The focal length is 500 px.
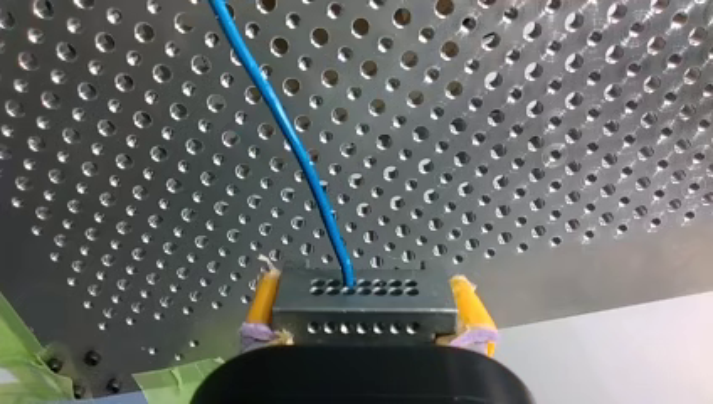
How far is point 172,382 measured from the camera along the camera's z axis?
0.370 meters

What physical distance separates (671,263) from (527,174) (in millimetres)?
124

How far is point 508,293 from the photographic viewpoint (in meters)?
0.334

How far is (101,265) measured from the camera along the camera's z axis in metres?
0.310

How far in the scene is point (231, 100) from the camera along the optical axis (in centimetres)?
25.6

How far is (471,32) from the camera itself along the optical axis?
0.241 meters

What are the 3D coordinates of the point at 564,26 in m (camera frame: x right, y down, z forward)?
(0.097, -0.090, 0.240)

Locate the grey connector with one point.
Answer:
(365, 298)

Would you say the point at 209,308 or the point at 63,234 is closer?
the point at 63,234

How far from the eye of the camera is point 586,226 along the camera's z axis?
30.5cm

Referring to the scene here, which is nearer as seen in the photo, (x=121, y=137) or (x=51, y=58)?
(x=51, y=58)

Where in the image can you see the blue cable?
[288, 127]

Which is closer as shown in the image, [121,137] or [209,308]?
[121,137]

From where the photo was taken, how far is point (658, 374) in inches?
15.12

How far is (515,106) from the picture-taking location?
0.262m

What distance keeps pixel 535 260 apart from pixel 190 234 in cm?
21.2

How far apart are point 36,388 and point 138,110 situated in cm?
24.3

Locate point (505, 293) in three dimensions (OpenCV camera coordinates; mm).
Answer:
(97, 51, 334)

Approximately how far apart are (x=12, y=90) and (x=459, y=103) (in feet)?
0.725
